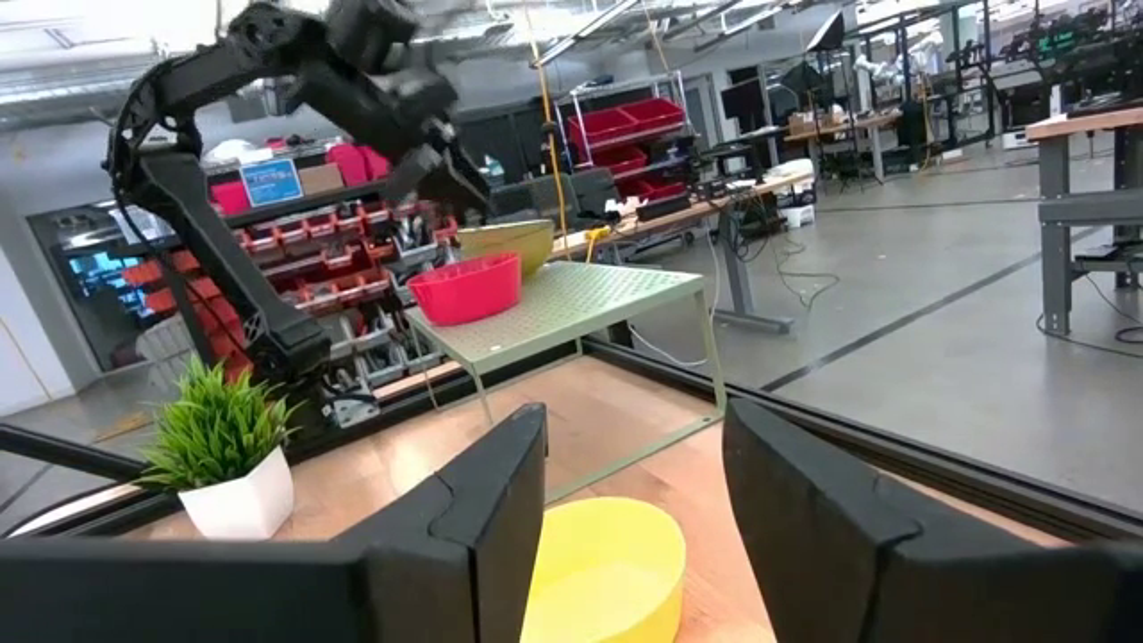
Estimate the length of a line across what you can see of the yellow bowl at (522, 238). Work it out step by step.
True size ≈ 10.2 cm
Edges: (463, 255), (550, 246)
Apparent size = sqrt((550 - 463)^2 + (255 - 246)^2) = 87 px
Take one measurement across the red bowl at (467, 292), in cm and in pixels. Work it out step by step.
True size ≈ 10.3 cm
Edges: (419, 305), (520, 275)
Apparent size = sqrt((520 - 419)^2 + (305 - 275)^2) = 105 px
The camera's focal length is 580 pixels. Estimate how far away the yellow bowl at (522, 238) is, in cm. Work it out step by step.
Depth = focal length * true size / apparent size = 580 * 10.2 / 87 = 68.0 cm
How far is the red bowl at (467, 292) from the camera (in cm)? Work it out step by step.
Depth = focal length * true size / apparent size = 580 * 10.3 / 105 = 56.9 cm
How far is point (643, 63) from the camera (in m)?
4.552
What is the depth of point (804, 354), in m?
2.443
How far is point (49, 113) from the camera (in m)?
3.784
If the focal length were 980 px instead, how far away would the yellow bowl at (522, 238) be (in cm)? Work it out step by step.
Depth = focal length * true size / apparent size = 980 * 10.2 / 87 = 114.9 cm
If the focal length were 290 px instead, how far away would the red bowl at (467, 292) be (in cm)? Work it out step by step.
Depth = focal length * true size / apparent size = 290 * 10.3 / 105 = 28.4 cm
